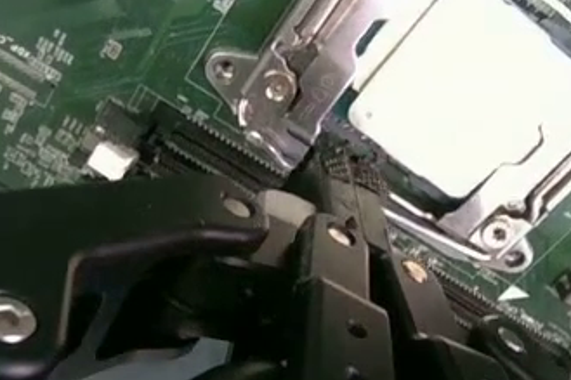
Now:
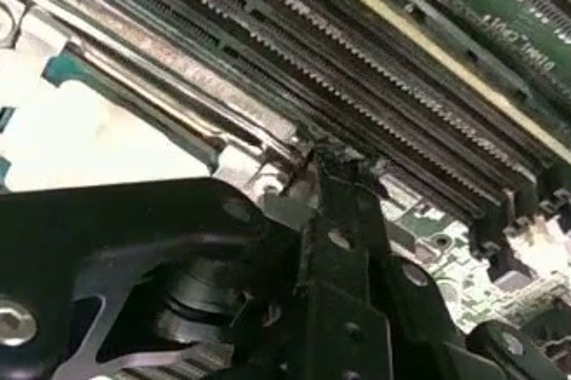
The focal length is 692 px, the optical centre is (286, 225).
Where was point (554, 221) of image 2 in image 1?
out of view
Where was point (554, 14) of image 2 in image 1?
out of view
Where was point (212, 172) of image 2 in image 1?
out of view
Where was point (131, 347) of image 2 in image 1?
on the gripper
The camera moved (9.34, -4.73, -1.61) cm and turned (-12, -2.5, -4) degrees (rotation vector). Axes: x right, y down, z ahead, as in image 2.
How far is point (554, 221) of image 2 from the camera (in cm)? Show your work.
In image 1: out of view, so can't triangulate
Depth by eye ≈ 14.6 cm
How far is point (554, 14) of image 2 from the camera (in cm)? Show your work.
In image 1: out of view, so can't triangulate
Depth by eye ≈ 12.1 cm
